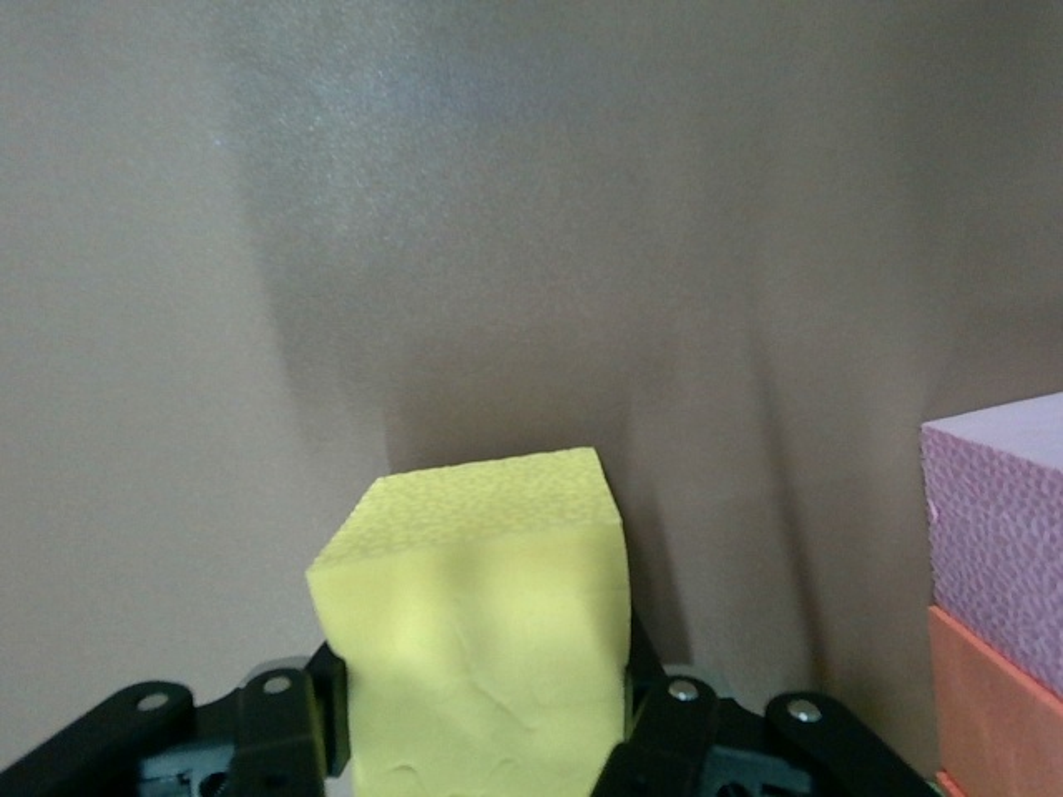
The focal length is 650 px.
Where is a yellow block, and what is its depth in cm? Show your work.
Position in the image: (470, 590)
Opposite edges: (340, 656), (628, 615)
Apparent size = sqrt((628 - 340)^2 + (656 - 615)^2) = 291 px
Real size ≈ 5.4 cm
Distance = focal length * real size / apparent size = 650 * 5.4 / 291 = 12.1 cm
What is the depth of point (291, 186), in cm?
16.7
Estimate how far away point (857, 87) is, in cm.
16.9
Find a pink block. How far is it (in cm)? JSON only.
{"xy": [990, 460], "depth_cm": 16.1}
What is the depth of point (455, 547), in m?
0.117
